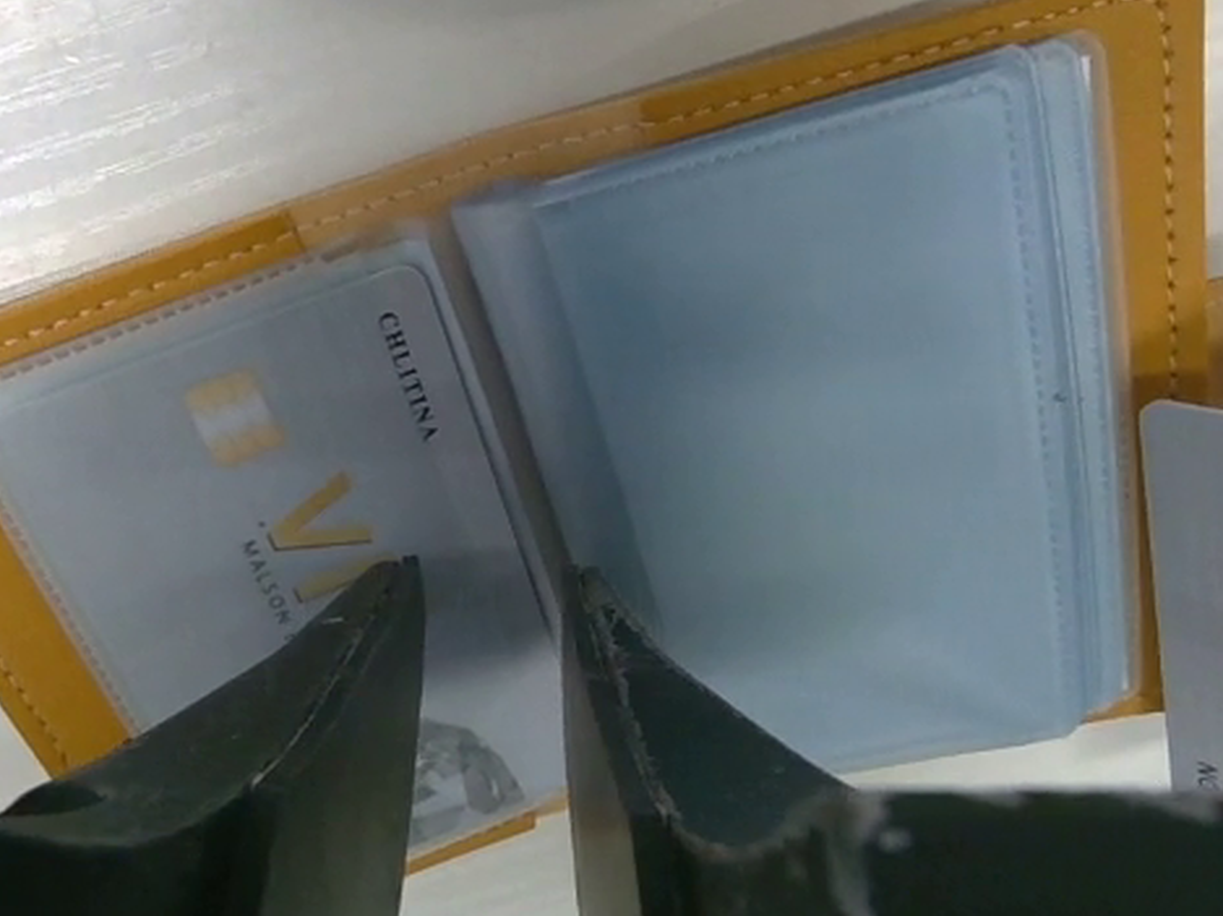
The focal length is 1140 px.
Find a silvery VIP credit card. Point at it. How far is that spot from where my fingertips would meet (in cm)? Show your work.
Where the fingertips would meet: at (493, 585), depth ≈ 14.9 cm
Silvery VIP credit card: at (233, 452), depth ≈ 13.5 cm
Ahead = object depth - fingertip depth = 13.5 - 14.9 = -1.4 cm
Right of the fingertips ≈ -3.1 cm
Down from the fingertips ≈ -1.7 cm
Straight-line distance = √(ahead² + right² + down²) = √((-1.4)² + (-3.1)² + (-1.7)²) = 3.8 cm
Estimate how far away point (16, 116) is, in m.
0.123
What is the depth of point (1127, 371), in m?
0.137
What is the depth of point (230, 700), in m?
0.096
